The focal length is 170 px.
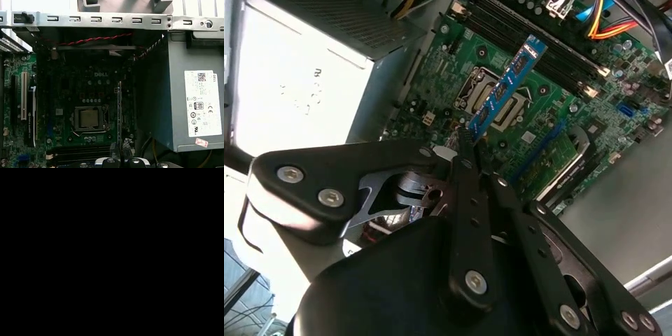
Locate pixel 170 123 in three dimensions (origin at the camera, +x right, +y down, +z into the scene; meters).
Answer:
(0.069, 0.046, 0.195)

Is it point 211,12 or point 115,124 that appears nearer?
point 115,124

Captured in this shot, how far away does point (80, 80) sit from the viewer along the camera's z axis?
1.055 ft

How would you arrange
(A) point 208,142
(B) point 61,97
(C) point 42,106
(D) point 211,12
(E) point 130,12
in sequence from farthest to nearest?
(D) point 211,12 → (E) point 130,12 → (B) point 61,97 → (C) point 42,106 → (A) point 208,142

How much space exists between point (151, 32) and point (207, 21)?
0.220 ft

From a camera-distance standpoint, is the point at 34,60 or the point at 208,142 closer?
the point at 208,142

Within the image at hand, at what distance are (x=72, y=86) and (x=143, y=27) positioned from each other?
189mm

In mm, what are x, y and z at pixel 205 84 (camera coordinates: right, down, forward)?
(112, 0, 199)

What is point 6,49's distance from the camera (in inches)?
11.23

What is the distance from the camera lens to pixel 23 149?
0.297m

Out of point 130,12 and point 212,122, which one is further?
point 130,12

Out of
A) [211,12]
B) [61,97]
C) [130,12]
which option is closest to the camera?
[61,97]

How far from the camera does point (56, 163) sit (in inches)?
11.55

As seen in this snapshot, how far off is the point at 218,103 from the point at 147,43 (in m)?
0.118

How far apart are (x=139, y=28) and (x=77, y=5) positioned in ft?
0.709

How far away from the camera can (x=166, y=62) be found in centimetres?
20.3

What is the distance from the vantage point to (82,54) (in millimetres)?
220

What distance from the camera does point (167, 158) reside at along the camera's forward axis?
1.122 feet

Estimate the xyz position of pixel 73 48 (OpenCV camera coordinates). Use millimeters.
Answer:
(-43, -39, 182)

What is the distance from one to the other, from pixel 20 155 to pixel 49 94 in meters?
0.119

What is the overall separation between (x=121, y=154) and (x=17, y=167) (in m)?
0.246

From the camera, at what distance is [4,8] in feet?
1.069

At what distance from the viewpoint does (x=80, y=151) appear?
1.010 ft
